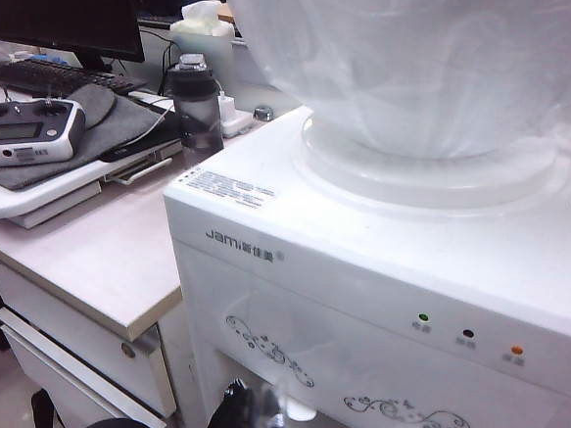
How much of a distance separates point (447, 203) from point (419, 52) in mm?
107

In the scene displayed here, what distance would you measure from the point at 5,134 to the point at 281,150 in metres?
0.532

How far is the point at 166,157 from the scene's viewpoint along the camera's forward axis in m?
0.818

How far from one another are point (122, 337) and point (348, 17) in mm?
443

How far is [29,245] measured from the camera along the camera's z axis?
639 mm

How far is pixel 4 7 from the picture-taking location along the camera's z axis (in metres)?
1.058

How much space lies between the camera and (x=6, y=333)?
0.804 metres

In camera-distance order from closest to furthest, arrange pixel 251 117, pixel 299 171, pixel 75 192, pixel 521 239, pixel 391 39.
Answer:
pixel 391 39, pixel 521 239, pixel 299 171, pixel 75 192, pixel 251 117

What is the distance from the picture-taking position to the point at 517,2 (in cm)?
19.3

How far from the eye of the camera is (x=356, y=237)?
10.71 inches

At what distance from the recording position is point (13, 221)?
691 mm

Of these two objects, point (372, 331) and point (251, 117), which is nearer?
point (372, 331)

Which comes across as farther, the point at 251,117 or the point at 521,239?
the point at 251,117

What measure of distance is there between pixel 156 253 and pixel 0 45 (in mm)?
1050

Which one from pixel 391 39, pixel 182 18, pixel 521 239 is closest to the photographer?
pixel 391 39

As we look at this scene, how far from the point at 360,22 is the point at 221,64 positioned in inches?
34.12

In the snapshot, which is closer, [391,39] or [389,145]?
[391,39]

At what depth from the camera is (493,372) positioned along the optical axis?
23.8 cm

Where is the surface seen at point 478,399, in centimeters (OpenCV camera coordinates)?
(11.0, 10.5, 25.2)

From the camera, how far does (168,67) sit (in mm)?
1062

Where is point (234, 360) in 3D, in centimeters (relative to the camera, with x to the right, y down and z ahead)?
(-4.5, 13.1, 39.9)

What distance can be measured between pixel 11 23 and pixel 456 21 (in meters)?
1.196

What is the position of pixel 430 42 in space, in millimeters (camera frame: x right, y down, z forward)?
(69, -81, 210)
